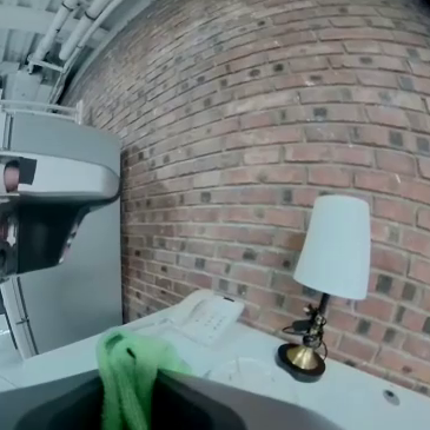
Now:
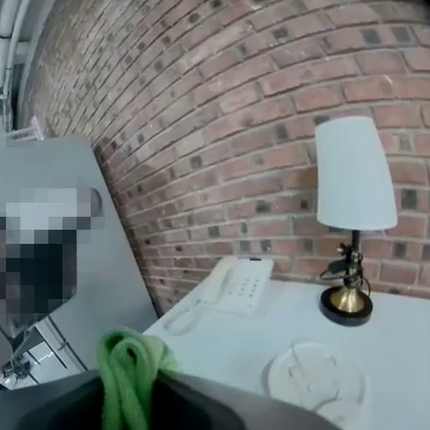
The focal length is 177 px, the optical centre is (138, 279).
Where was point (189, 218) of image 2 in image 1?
[182, 244]
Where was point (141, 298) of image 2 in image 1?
[114, 304]
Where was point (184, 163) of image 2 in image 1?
[195, 194]
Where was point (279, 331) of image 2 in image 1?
[231, 367]
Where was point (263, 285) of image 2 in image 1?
[228, 323]
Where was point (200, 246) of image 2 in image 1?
[184, 273]
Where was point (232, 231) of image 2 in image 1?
[216, 268]
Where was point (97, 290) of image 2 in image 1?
[75, 280]
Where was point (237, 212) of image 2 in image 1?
[225, 253]
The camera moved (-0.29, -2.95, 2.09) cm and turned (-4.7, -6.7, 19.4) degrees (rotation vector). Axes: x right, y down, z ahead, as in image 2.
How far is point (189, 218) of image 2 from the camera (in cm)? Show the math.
Match in image 1: (182, 244)
Lens distortion: small
Without the rotation = (182, 244) rotated by (4.7, 6.7, -19.4) degrees = (188, 210)
Shift in y = 210 − 218 = -8 px, too small to triangulate
Depth by eye ≈ 62.9 cm
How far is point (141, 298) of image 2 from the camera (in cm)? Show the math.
Match in image 1: (114, 304)
Lens distortion: small
Without the rotation = (114, 304) rotated by (4.7, 6.7, -19.4) degrees = (142, 292)
Shift in y = 292 − 298 = -6 px, too small to triangulate
Depth by eye ≈ 96.8 cm
